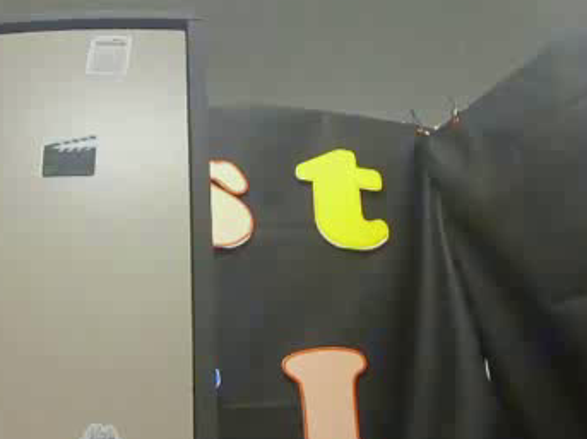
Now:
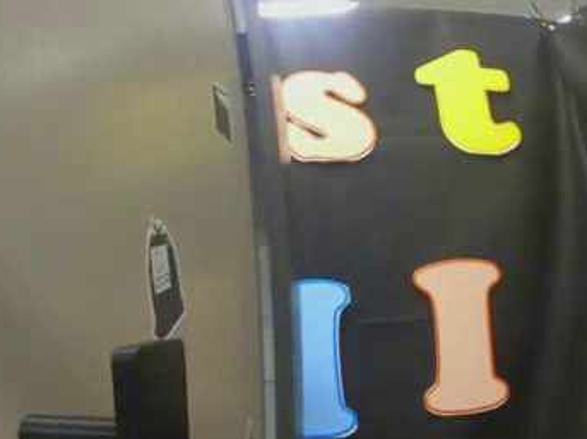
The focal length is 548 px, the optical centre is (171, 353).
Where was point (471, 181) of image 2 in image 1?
[340, 274]
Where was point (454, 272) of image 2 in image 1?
[321, 360]
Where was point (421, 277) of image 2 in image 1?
[290, 364]
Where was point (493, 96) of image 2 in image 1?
[366, 194]
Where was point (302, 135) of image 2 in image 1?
hidden
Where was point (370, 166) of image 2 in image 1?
[245, 255]
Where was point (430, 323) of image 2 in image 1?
[298, 409]
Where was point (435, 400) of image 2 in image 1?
out of view
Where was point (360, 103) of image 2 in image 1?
[240, 193]
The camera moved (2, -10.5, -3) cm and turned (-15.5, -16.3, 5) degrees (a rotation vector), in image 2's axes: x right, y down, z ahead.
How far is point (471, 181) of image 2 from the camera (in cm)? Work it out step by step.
Match in image 1: (340, 274)
Lens distortion: too large to triangulate
Depth ≈ 77.3 cm
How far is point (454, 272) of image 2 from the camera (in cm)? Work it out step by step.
Match in image 1: (321, 360)
Lens distortion: too large to triangulate
Depth ≈ 78.4 cm
